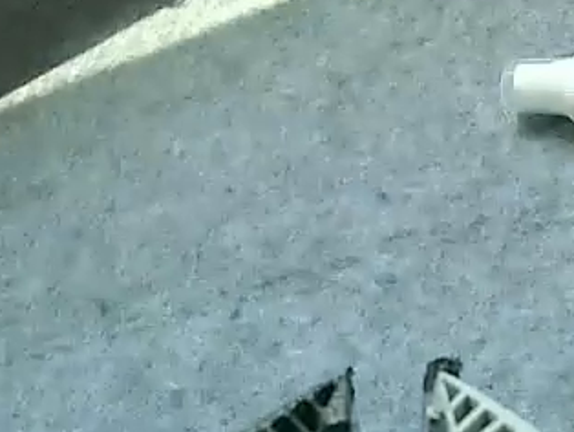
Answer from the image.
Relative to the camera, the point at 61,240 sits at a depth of 38cm.
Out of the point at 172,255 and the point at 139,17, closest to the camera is the point at 172,255.
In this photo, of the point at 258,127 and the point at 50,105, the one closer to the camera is the point at 258,127.
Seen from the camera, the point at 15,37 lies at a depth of 48cm.
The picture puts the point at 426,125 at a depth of 29cm.
